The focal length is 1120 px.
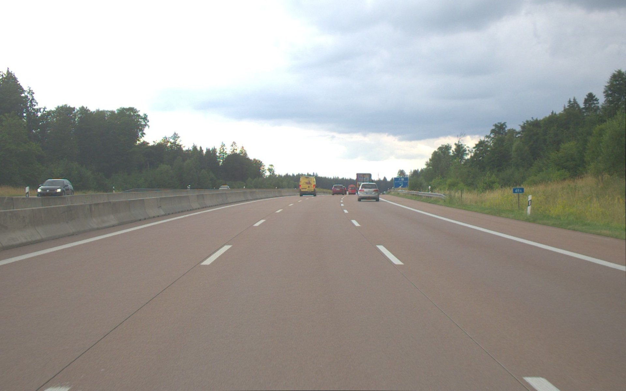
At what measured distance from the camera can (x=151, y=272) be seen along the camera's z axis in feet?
59.7

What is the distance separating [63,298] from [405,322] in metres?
4.70

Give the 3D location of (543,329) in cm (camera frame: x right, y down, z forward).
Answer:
(240, 142, 1150)

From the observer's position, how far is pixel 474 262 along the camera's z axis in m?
20.8

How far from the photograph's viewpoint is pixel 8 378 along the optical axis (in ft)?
27.7

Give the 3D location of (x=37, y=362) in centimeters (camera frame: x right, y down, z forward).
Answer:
(-226, 140, 923)

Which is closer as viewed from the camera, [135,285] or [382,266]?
[135,285]

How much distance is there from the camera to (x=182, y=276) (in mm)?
17449

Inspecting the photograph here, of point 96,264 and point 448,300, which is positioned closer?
point 448,300

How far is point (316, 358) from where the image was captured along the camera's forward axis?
9526 millimetres

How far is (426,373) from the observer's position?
8854 mm

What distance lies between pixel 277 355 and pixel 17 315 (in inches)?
153

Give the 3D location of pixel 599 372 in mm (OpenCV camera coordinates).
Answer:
(2317, 1441, 8963)

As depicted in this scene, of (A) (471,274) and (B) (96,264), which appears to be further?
(B) (96,264)

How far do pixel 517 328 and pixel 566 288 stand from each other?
4.59 metres

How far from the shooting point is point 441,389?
8.18 metres

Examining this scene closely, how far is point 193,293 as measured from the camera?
1481 cm

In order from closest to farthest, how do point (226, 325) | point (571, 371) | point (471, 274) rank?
point (571, 371) → point (226, 325) → point (471, 274)

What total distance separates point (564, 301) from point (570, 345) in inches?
152

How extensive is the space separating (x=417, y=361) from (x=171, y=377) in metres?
2.19

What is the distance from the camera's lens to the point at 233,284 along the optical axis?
1620 centimetres

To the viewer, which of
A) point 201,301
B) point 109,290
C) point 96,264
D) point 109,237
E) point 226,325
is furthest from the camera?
point 109,237

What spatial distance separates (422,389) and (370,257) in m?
13.9
